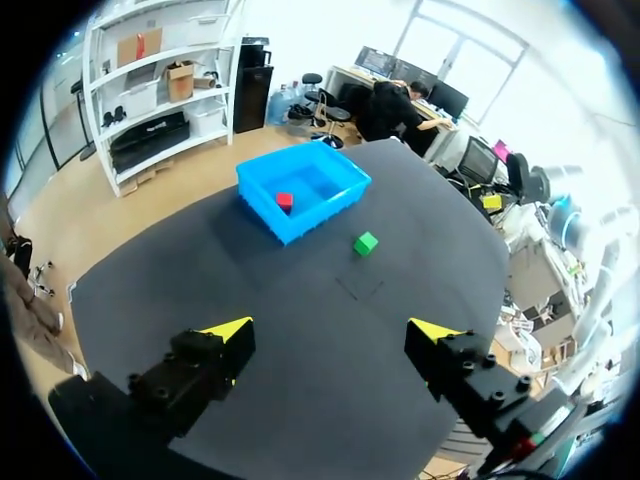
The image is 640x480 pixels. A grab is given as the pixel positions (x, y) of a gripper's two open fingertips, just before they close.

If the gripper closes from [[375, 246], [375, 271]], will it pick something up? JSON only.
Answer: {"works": false, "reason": "slips"}

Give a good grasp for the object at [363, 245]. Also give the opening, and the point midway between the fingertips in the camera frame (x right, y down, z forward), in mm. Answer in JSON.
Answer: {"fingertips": [[354, 237], [373, 255]], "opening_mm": 51, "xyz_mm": [66, 4, 400]}

